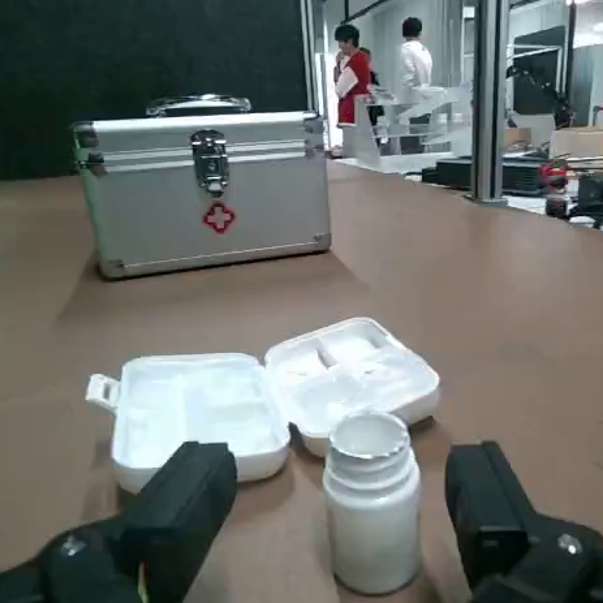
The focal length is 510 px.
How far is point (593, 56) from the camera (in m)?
5.05
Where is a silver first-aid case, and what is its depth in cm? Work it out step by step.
Pixel: (201, 186)
Opposite edges: (88, 201), (325, 181)
Size in pixels = sqrt((325 - 88)^2 + (201 - 181)^2) = 238 px
Physical size ≈ 24.0 cm
Distance from the camera = focal length * physical size / size in pixels = 510 * 24.0 / 238 = 51.4 cm
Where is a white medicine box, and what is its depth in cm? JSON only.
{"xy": [265, 396], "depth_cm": 27.0}
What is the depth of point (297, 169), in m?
0.55
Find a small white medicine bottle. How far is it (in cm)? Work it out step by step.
Pixel: (371, 500)
Opposite edges: (326, 502), (418, 502)
Size in pixels = 418 - 326 = 92 px
Physical size ≈ 3.0 cm
Distance from the camera = focal length * physical size / size in pixels = 510 * 3.0 / 92 = 16.6 cm
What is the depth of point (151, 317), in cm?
42.5
